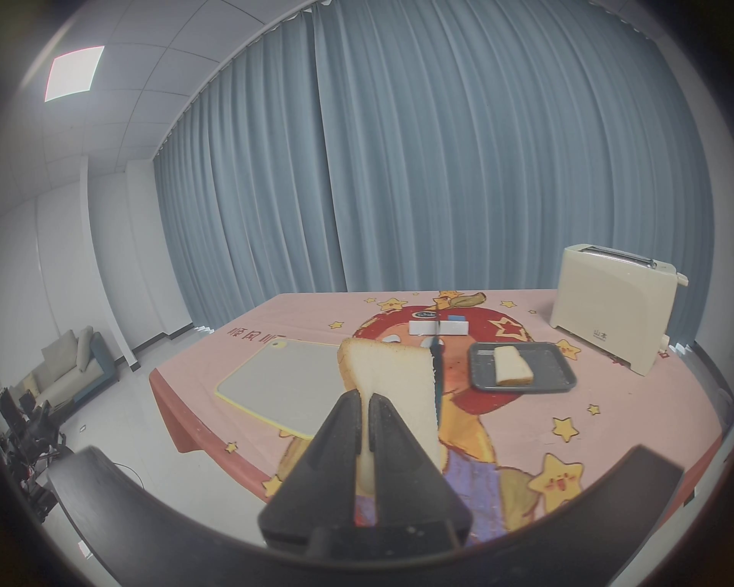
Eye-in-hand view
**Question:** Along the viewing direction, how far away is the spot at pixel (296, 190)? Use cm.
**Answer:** about 114.6 cm

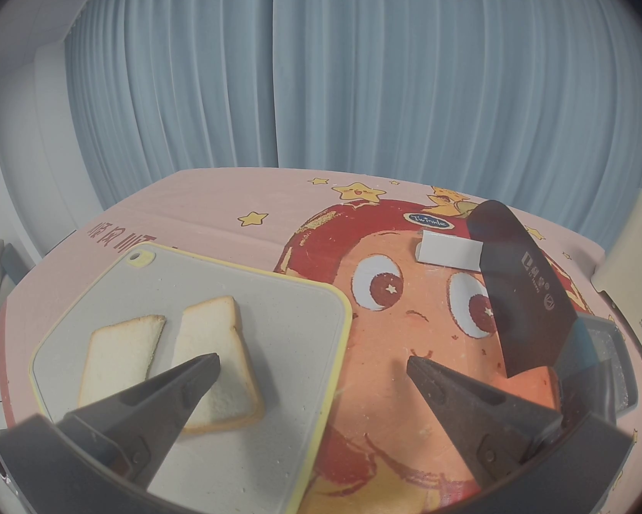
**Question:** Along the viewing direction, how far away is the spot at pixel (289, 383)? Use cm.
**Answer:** about 9.2 cm

